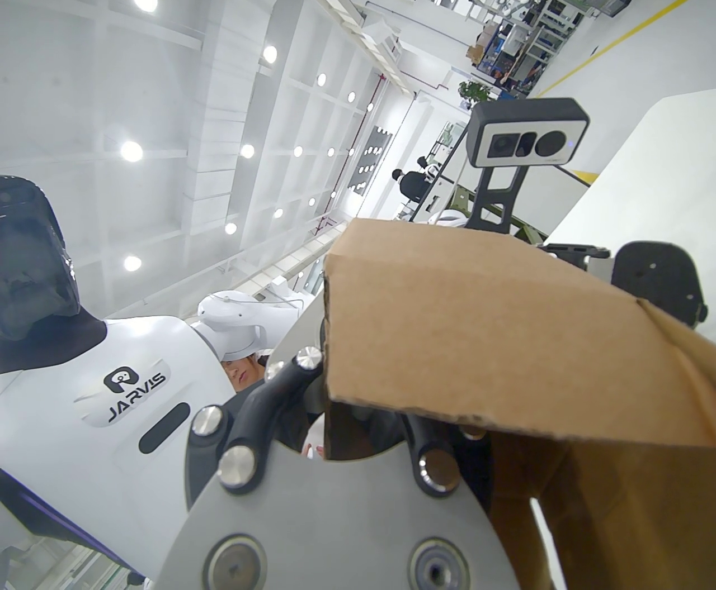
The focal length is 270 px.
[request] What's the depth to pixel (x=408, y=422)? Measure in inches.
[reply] 2.5 inches
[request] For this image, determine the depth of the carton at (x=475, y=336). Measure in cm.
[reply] 5.9 centimetres
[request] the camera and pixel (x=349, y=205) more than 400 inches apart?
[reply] no
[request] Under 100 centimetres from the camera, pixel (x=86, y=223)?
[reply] no
